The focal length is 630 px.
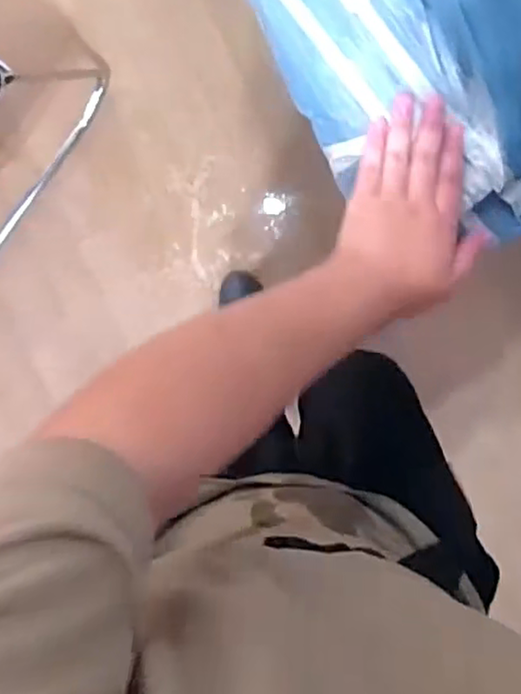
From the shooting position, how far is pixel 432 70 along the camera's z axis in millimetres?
448

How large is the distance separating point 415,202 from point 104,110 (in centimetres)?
101.7

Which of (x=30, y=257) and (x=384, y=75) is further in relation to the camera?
(x=30, y=257)

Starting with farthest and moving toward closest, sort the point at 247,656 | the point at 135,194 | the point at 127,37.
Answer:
the point at 135,194, the point at 127,37, the point at 247,656

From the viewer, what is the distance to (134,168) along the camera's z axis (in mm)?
1341

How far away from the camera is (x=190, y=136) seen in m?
1.30

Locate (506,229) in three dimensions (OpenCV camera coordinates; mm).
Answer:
(197, -95, 483)

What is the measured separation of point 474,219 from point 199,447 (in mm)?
274

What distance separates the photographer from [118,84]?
1.27m

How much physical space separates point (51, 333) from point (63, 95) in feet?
1.68

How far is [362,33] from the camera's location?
1.471 feet

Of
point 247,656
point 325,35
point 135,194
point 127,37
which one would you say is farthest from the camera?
point 135,194

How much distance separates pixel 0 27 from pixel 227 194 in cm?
58.7

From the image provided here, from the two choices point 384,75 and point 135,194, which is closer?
point 384,75

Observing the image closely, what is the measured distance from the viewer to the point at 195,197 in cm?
133.5

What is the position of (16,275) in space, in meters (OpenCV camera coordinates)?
(-0.517, -0.174, 1.434)

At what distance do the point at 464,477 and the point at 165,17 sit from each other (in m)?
1.45

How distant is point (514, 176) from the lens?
1.540 ft

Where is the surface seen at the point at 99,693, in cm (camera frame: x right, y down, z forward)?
(-5.2, 11.1, 26.7)

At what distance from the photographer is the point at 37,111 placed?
1.34 metres

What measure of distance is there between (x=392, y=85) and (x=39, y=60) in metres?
1.08

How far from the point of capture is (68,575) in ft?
0.90

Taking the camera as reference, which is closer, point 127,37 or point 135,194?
point 127,37
